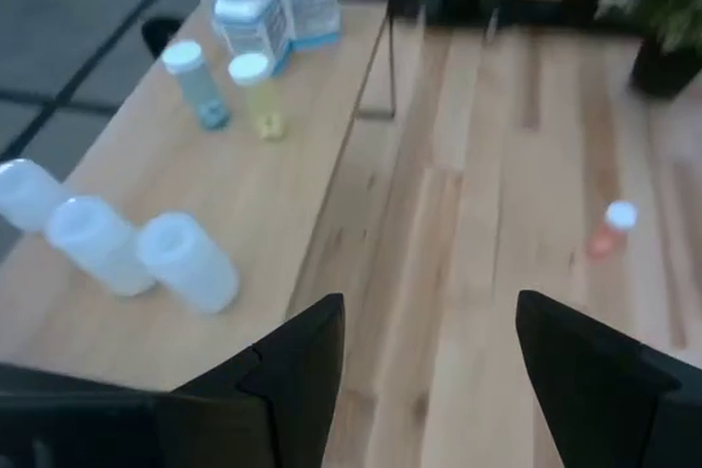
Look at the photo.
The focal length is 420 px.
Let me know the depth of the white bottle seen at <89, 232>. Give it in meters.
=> 0.211 m from the camera.
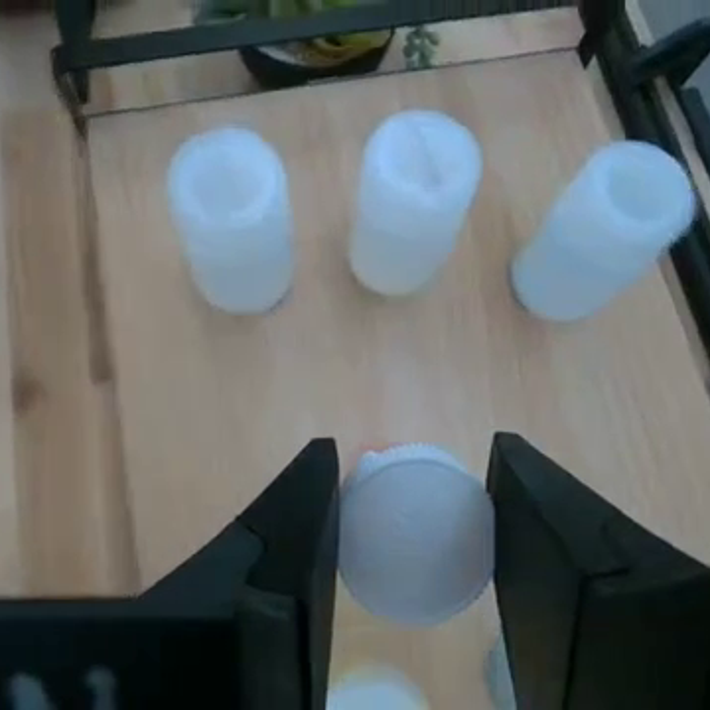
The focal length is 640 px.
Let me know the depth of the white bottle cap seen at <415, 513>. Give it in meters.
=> 0.098 m from the camera.
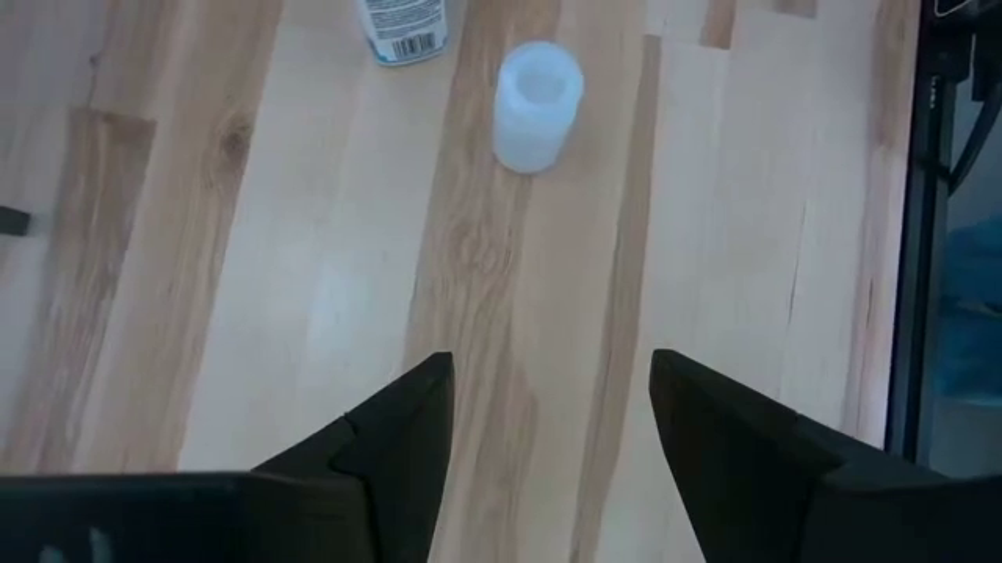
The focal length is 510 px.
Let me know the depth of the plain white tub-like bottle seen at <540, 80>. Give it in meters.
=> 0.186 m from the camera.
